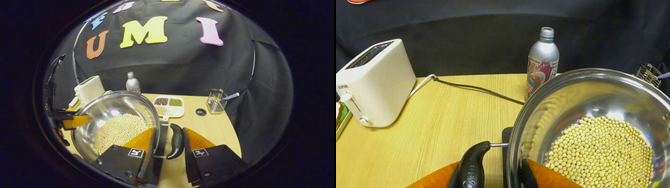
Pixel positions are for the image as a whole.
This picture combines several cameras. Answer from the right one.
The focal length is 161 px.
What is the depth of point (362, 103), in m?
0.230
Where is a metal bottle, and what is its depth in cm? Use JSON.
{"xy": [543, 61], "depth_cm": 27.8}
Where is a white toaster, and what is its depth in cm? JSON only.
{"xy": [374, 81], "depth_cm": 23.7}
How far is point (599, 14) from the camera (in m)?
0.489
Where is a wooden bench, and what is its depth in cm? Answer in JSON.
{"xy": [417, 137], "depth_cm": 27.8}
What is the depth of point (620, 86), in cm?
18.3
